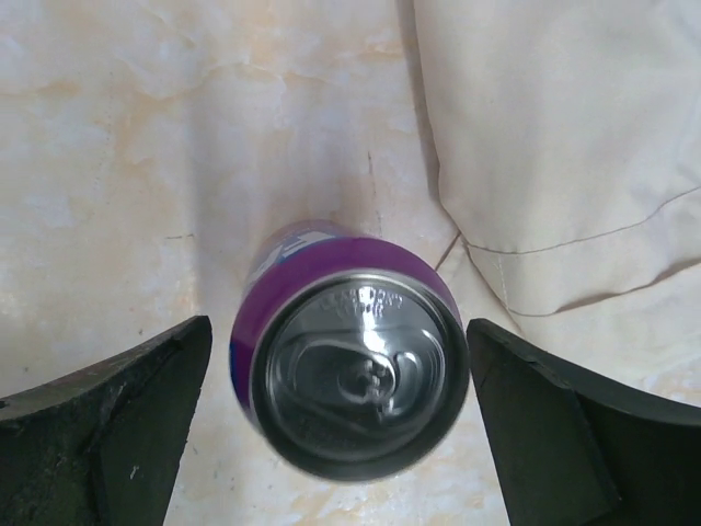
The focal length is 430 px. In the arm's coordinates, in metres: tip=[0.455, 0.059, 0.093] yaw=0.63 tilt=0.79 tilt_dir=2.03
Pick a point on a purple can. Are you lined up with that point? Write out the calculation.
Purple can: at (348, 361)
Going straight down, the gripper lands at: (339, 324)
Error right in the picture ≈ -0.005 m (measured in the arm's xy plane; from this camera angle, the point appears right of the landing spot)
Error up in the picture ≈ 0.001 m
Picture right, in the arm's axes = (cos(yaw), sin(yaw)) = (cos(0.63), sin(0.63)) = (0.808, 0.589)
Picture up, in the arm's axes = (-sin(yaw), cos(yaw)) = (-0.589, 0.808)
Move = error right × picture right + error up × picture up = -0.005 × (0.808, 0.589) + 0.001 × (-0.589, 0.808) = (-0.005, -0.002) m
Target = tip + move = (0.455, 0.059) + (-0.005, -0.002) = (0.450, 0.057) m
Distance to move = √((-0.005)² + (-0.002)²) = 0.005 m
Lined up (within 0.02 m)? 0.005 < 0.02, so yes
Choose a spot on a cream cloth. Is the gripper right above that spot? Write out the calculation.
Cream cloth: at (565, 109)
Going straight down, the gripper lands at: (339, 324)
Error right in the picture ≈ 0.096 m
Error up in the picture ≈ 0.083 m
Picture right, in the arm's axes = (cos(yaw), sin(yaw)) = (cos(0.63), sin(0.63)) = (0.808, 0.589)
Picture up, in the arm's axes = (-sin(yaw), cos(yaw)) = (-0.589, 0.808)
Move = error right × picture right + error up × picture up = 0.096 × (0.808, 0.589) + 0.083 × (-0.589, 0.808) = (0.029, 0.124) m
Target = tip + move = (0.455, 0.059) + (0.029, 0.124) = (0.484, 0.183) m
Distance to move = √(0.029² + 0.124²) = 0.127 m
Lined up (within 0.02 m)? 0.127 ≥ 0.02, so no
